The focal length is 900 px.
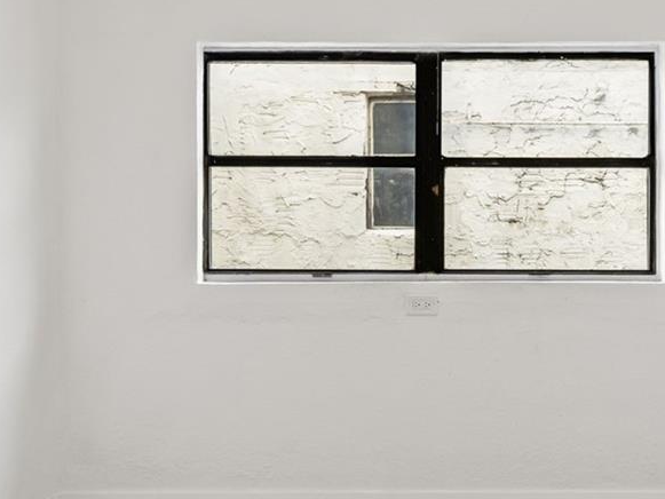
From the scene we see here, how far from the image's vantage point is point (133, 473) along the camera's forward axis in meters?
3.73

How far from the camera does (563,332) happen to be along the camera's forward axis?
3550 mm

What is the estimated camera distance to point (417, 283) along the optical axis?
3.60 m

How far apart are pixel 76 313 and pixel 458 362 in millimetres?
1540

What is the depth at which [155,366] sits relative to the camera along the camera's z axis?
3.71 metres

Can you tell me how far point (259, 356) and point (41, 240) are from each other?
938mm

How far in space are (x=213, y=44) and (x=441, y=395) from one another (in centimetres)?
168

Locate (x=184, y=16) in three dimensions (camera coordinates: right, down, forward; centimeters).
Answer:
(-57, -93, 367)

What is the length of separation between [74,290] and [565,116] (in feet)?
6.90

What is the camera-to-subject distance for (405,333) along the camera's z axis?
3.62 meters

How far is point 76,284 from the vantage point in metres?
3.73

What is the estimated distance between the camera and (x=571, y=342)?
355 centimetres

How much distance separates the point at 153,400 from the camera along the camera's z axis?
3.71m

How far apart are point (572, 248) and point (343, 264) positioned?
95 centimetres

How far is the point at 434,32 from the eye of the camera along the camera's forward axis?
3.58 meters

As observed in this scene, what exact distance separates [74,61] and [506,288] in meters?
1.95

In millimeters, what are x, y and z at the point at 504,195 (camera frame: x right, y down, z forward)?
(719, -226, 3666)

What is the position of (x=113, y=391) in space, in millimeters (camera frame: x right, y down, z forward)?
(-856, 568, 3722)
